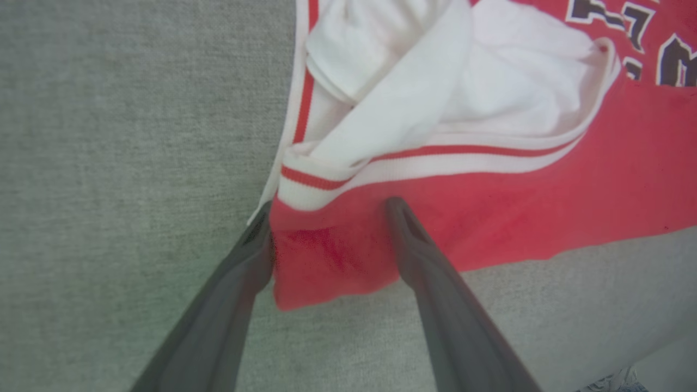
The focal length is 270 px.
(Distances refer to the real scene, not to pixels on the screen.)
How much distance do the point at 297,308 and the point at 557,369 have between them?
0.567ft

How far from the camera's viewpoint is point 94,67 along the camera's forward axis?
0.085 meters

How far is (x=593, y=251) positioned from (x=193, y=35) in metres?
0.222

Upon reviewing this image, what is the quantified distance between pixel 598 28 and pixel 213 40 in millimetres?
177

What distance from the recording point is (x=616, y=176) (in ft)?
0.464

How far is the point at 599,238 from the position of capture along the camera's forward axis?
0.486 ft

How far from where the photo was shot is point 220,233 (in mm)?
98

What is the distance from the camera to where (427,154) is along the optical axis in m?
0.112

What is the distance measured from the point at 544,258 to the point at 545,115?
0.075 meters

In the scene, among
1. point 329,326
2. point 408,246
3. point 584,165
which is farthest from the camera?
point 584,165

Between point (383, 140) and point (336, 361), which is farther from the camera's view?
point (336, 361)

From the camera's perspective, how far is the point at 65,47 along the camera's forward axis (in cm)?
8.3

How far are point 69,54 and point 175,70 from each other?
34 millimetres

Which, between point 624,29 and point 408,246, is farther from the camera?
point 624,29

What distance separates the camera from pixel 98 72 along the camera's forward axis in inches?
3.35

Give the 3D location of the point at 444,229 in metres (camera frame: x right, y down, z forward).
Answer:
(0.043, 0.020, 0.119)

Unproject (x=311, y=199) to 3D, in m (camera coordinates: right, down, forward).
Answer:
(-0.013, 0.005, 0.098)

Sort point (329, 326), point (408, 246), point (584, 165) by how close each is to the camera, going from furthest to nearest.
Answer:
1. point (584, 165)
2. point (329, 326)
3. point (408, 246)

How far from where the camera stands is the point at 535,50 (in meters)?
0.115

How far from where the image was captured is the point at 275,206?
0.315 ft

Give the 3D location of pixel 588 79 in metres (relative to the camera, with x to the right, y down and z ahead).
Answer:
(0.115, -0.050, 0.122)

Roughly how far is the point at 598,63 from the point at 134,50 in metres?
0.196

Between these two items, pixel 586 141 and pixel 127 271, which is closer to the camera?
pixel 127 271
